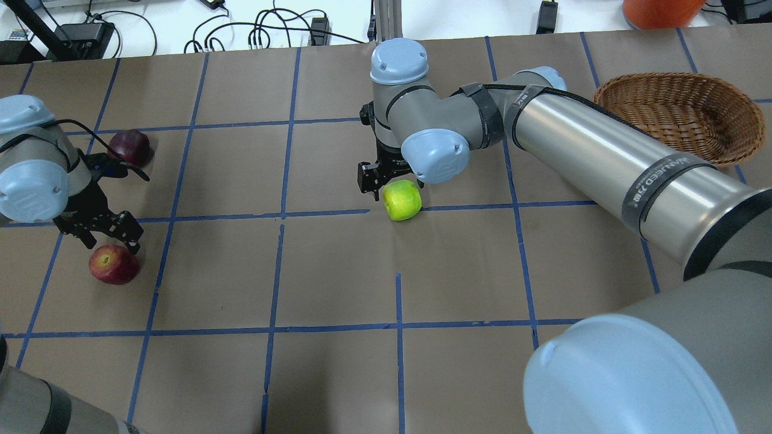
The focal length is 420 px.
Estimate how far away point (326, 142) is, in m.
0.963
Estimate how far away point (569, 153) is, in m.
0.420
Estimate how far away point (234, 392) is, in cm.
75.3
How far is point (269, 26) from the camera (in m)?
1.221
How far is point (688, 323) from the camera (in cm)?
21.3
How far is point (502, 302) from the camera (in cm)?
79.4
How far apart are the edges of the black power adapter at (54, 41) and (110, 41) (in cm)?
14.3
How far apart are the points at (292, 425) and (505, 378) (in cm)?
37.9
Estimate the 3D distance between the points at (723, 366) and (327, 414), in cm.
65.8
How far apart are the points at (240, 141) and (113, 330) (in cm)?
46.9
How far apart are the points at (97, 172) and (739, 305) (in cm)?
85.9
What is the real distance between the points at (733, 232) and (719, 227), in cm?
0.8
